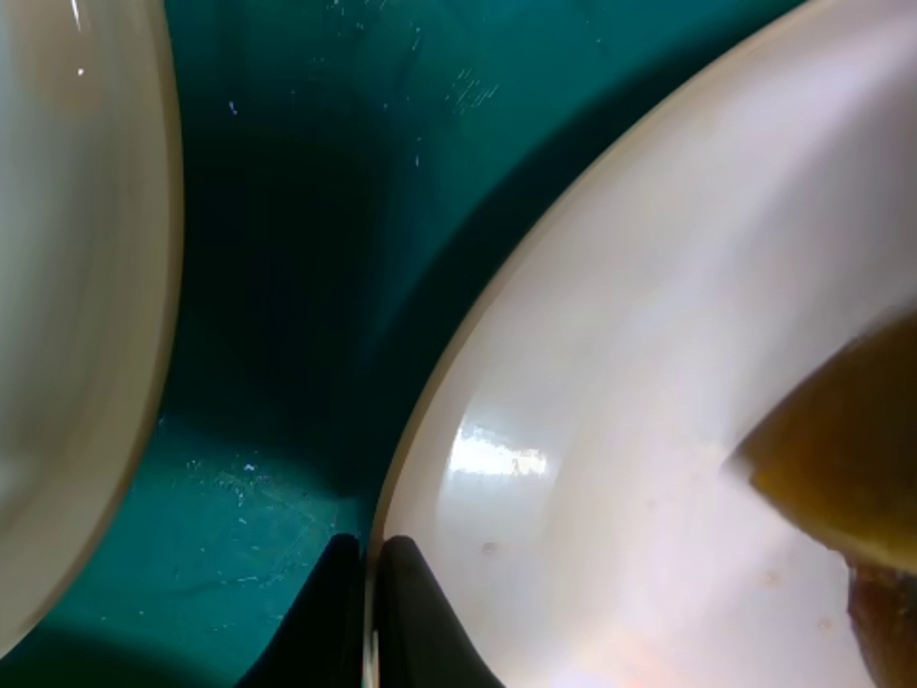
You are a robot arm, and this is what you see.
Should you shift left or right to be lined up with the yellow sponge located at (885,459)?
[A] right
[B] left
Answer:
[A] right
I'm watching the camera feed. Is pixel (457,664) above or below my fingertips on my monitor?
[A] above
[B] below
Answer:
[B] below
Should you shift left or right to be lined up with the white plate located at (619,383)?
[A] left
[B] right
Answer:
[B] right
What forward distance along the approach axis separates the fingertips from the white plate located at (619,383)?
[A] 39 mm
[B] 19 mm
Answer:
[B] 19 mm
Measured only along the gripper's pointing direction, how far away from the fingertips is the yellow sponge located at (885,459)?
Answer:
14 mm.
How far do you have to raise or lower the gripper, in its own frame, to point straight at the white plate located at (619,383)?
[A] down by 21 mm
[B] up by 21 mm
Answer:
[B] up by 21 mm
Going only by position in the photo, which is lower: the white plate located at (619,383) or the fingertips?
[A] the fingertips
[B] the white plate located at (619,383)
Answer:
[A] the fingertips
